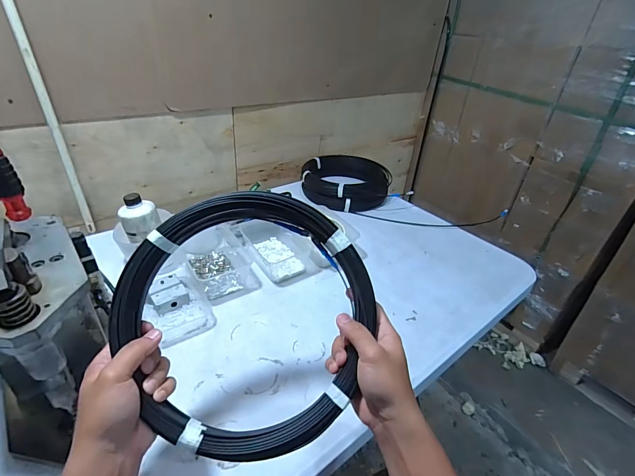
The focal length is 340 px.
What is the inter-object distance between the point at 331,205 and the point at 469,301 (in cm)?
45.4

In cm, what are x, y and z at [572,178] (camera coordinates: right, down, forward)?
(90.3, -20.9, 119.6)

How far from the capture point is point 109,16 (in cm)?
75.1

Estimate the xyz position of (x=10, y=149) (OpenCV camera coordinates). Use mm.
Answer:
(-682, -197, 750)

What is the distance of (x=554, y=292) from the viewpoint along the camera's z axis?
1.357 meters

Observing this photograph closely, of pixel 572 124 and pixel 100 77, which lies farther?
pixel 572 124

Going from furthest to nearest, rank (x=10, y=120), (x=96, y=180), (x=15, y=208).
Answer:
(x=96, y=180) > (x=10, y=120) > (x=15, y=208)

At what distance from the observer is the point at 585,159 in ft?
3.775

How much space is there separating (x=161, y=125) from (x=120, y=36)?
0.217 metres

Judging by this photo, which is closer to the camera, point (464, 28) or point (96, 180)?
point (96, 180)

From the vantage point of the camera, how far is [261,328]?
2.110ft

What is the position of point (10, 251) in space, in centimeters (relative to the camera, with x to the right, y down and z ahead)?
(-32.4, 1.4, 35.7)

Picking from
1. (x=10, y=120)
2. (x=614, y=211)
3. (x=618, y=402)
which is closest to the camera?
(x=10, y=120)

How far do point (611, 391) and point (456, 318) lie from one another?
3.604 feet

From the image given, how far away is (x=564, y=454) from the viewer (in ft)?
3.783

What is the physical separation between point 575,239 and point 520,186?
273 millimetres

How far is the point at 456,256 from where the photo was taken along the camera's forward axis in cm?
87.2

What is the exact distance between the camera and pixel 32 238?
464mm

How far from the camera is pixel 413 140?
1.669m

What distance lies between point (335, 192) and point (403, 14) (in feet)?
2.465

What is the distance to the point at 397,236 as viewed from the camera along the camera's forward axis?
940 millimetres

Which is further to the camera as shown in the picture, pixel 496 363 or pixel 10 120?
pixel 496 363

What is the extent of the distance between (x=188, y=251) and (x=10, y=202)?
36.0 cm
